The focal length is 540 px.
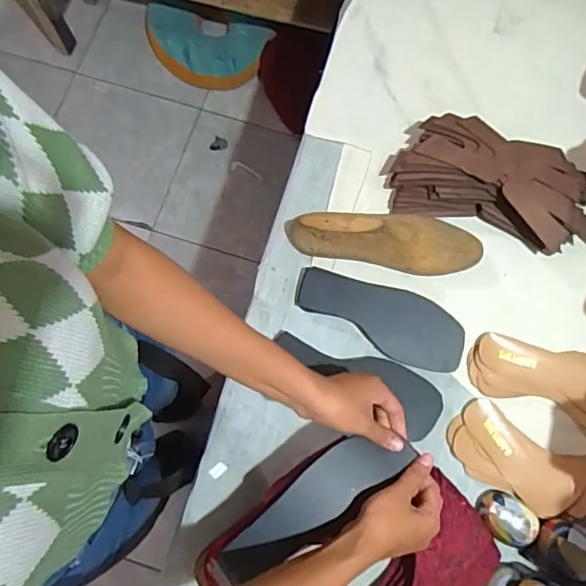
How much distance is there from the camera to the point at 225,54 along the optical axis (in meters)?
1.543

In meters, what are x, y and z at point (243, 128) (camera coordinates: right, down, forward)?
(-0.144, -0.478, 1.560)

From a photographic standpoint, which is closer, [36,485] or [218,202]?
[36,485]

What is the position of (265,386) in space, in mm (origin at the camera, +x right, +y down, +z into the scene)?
(-26, 85, 492)

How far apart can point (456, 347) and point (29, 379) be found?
0.513 metres

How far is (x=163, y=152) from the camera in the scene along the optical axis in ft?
5.042

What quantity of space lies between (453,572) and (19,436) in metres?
0.491

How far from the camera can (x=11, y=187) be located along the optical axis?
288mm

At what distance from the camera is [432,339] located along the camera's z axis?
26.09 inches

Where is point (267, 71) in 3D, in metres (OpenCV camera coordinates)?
(-0.072, -0.639, 1.552)

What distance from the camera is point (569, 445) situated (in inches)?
25.50

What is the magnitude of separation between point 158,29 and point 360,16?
0.946m

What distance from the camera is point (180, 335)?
0.459 meters

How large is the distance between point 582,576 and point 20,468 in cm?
56.4

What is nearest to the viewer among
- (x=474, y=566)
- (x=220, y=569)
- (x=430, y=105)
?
(x=220, y=569)

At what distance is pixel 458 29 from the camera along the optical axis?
77.5 centimetres

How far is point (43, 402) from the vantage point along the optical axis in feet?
0.928

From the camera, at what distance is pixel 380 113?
0.751 metres

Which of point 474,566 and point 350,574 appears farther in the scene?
point 474,566

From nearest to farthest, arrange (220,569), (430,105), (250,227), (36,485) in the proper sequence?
(36,485) < (220,569) < (430,105) < (250,227)

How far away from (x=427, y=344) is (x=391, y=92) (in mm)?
359

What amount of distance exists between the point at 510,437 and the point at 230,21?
1.393 m

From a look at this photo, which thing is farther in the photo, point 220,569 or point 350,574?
point 220,569
